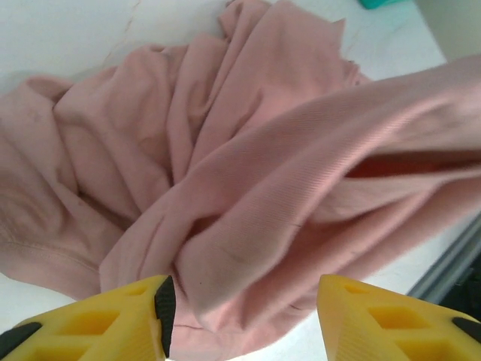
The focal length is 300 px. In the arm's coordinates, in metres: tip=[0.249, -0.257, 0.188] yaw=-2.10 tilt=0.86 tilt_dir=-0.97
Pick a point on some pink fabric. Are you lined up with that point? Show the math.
Pink fabric: at (224, 165)
Going straight down, the gripper lands at: (208, 286)
Offset right in the picture ≈ 0.003 m
Offset up in the picture ≈ 0.052 m
Picture right, in the arm's axes = (cos(yaw), sin(yaw)) = (cos(-2.10), sin(-2.10)) = (-0.505, -0.863)
Picture up, in the arm's axes = (-sin(yaw), cos(yaw)) = (0.863, -0.505)
Move = offset right × picture right + offset up × picture up = 0.003 × (-0.505, -0.863) + 0.052 × (0.863, -0.505) = (0.043, -0.029) m
New position = tip + move = (0.249, -0.257) + (0.043, -0.029) = (0.292, -0.286) m
Length of the move = √(0.043² + (-0.029)²) = 0.052 m
Lined up (within 0.02 m)? 0.052 ≥ 0.02, so no
